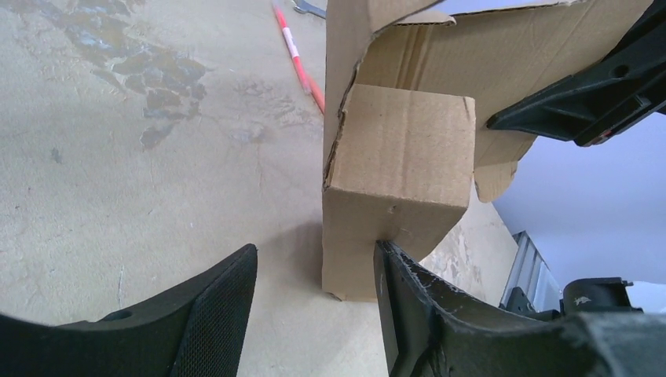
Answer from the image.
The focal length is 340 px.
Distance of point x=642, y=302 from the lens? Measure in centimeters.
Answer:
37.9 cm
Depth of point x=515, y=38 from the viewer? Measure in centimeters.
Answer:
17.8 cm
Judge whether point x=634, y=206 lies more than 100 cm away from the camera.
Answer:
nope
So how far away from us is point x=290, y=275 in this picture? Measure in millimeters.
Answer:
287 mm
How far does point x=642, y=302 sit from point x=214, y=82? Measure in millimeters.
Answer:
522 mm
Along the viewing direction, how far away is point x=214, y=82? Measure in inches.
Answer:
12.8 in
